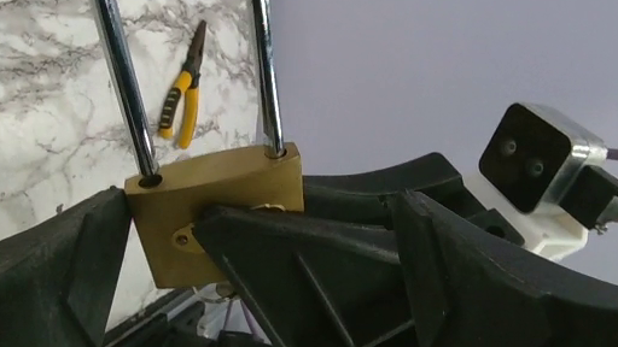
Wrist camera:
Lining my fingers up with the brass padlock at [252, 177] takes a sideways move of 0.3cm to the left.
